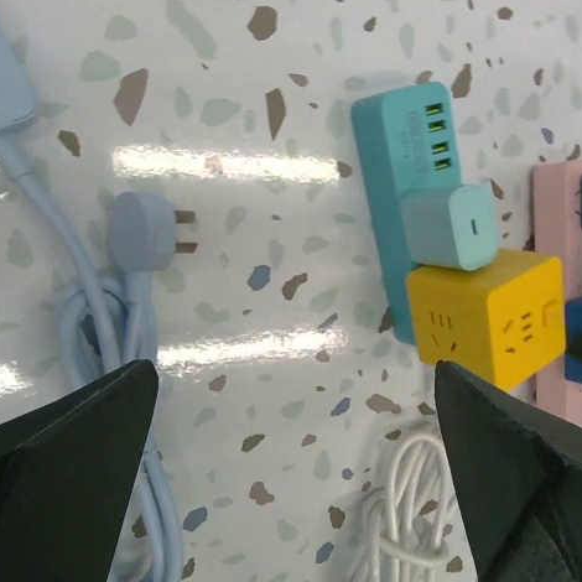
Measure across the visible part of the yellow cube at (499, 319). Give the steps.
Actual size ≈ 8.0 cm
Edge pixels: (415, 333), (563, 310)
Size in pixels = √((563 − 415)² + (333 − 310)²) = 150 px
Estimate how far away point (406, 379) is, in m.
0.335
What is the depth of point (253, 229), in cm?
26.7
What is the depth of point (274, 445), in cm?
29.5
